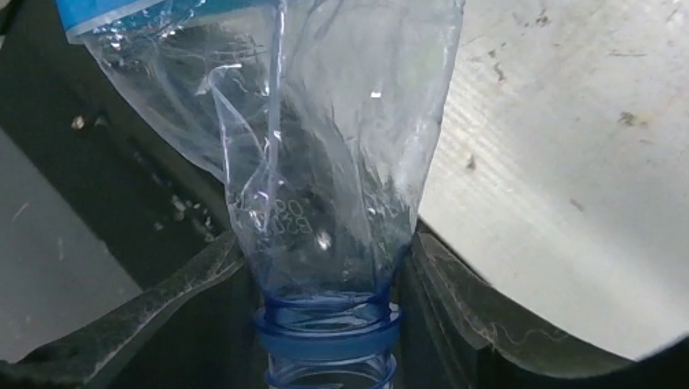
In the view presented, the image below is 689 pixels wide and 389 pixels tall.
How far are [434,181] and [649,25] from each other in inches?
4.46

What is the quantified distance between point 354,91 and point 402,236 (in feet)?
0.105

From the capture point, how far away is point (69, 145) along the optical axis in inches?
15.31

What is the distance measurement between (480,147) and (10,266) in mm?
363

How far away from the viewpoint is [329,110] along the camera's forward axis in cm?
11.3

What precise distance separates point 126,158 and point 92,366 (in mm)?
326

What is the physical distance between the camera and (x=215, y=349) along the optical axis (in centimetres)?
9.2

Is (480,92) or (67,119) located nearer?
(480,92)

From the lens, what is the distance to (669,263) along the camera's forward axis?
25.2cm

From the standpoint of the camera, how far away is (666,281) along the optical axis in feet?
0.833

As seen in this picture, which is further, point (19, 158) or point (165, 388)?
point (19, 158)

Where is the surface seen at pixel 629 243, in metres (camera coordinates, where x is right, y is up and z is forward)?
(0.122, -0.021, 0.257)

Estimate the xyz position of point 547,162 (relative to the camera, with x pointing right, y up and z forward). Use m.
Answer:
(0.090, 0.014, 0.264)

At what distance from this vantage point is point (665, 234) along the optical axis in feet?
0.820

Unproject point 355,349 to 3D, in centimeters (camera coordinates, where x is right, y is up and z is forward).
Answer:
(0.2, -3.1, 12.0)

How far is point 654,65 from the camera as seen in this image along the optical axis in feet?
0.779

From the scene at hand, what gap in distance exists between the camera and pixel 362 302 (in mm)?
122

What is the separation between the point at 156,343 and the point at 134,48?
5.6 centimetres

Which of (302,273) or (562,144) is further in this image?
(562,144)

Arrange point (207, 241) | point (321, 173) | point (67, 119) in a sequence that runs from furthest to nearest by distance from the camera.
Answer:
1. point (67, 119)
2. point (207, 241)
3. point (321, 173)

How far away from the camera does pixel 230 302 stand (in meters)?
0.102

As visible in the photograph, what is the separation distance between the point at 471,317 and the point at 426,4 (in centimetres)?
6.9

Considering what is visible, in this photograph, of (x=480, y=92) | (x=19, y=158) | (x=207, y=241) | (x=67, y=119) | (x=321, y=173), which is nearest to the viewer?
(x=321, y=173)
